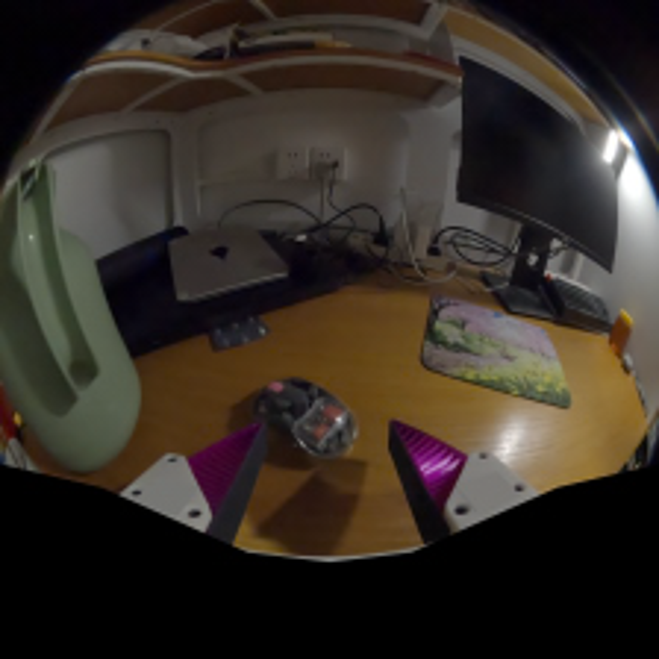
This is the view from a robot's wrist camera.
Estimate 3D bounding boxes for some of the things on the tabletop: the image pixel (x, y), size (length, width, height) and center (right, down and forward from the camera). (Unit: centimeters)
black computer mouse: [304, 410], [8.9, 5.1, 2.7], [-1.9, 7.9, 21.6] cm

